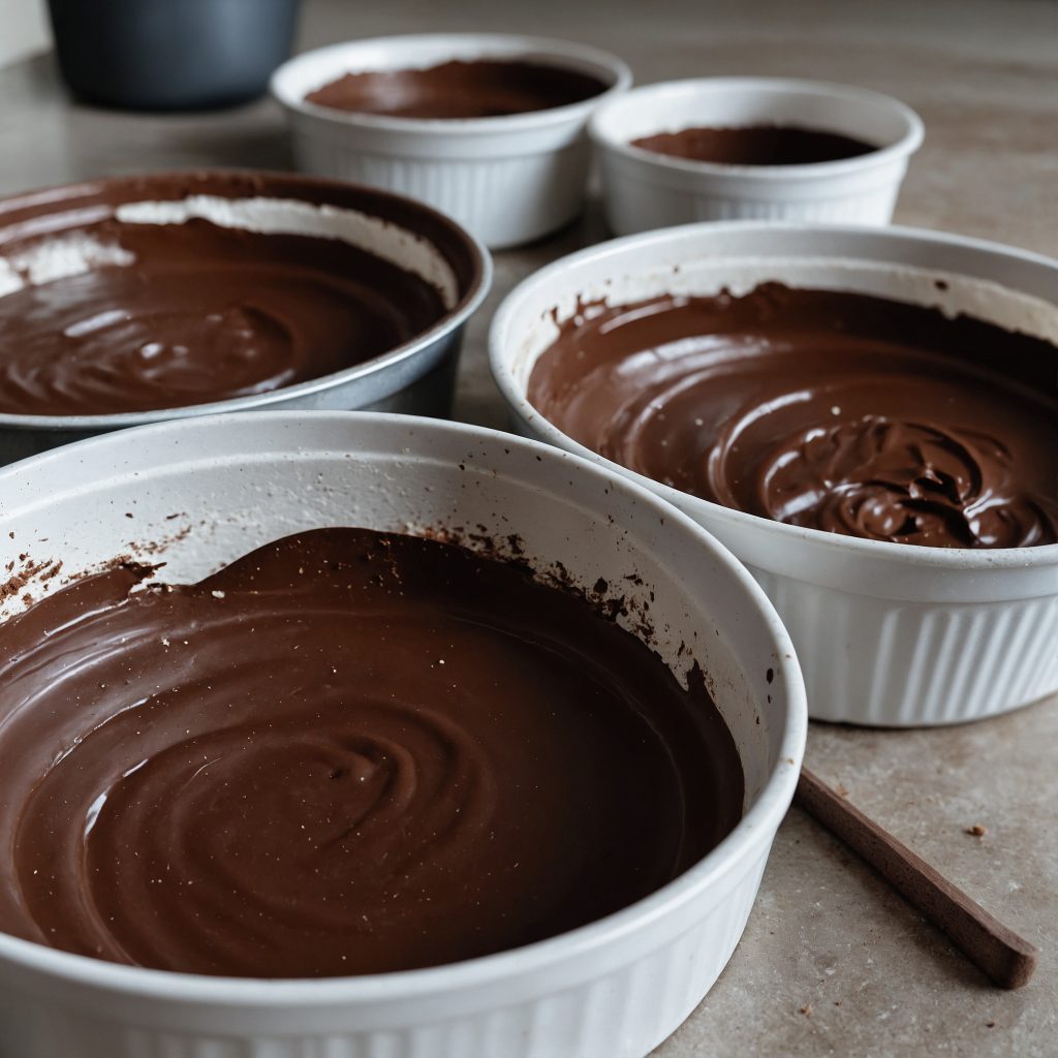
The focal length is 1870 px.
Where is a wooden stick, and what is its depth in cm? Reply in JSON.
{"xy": [923, 887], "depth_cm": 34.4}
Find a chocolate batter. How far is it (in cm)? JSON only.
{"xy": [459, 89], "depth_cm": 58.9}
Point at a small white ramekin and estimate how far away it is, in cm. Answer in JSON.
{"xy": [453, 153], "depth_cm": 50.4}
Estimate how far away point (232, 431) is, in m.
0.364
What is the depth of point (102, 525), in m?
0.363
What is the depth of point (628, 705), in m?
0.353
